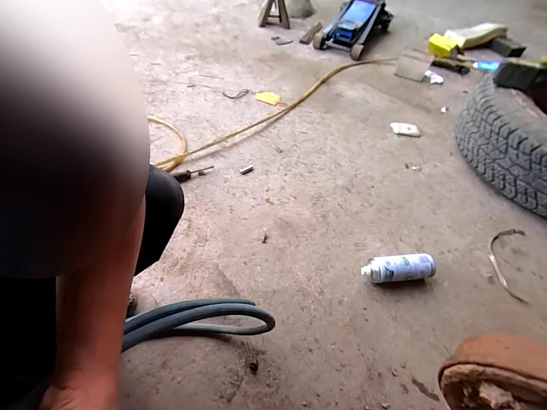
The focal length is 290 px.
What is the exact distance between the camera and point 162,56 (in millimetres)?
1366

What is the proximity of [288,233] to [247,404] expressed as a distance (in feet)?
1.38

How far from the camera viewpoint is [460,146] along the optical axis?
3.450 ft

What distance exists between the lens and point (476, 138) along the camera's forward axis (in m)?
0.97

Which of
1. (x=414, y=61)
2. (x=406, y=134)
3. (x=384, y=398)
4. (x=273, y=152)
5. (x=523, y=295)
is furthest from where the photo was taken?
(x=414, y=61)

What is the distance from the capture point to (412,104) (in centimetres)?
130.4

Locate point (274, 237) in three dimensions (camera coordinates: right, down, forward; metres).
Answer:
(0.003, 0.093, 0.820)

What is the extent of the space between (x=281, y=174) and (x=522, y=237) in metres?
0.75

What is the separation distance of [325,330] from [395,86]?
1158mm

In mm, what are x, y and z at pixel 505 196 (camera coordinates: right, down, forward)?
(744, -28, 945)

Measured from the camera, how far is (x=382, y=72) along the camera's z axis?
1.39 m

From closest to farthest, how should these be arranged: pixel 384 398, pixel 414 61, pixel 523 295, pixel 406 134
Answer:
pixel 384 398
pixel 523 295
pixel 406 134
pixel 414 61

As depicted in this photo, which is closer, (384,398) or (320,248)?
(384,398)

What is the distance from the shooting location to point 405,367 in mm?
649

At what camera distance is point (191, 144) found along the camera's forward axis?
102.6 centimetres

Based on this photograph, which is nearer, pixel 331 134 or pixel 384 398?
pixel 384 398

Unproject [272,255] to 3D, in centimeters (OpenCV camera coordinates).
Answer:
(-0.4, 13.9, 78.6)

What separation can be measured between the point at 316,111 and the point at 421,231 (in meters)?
0.62

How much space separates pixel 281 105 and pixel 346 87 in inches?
13.13

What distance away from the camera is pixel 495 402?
45.9 cm

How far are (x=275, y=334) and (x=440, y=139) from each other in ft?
3.13

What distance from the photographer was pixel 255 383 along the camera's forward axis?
1.973ft

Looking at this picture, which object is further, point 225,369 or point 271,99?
point 271,99
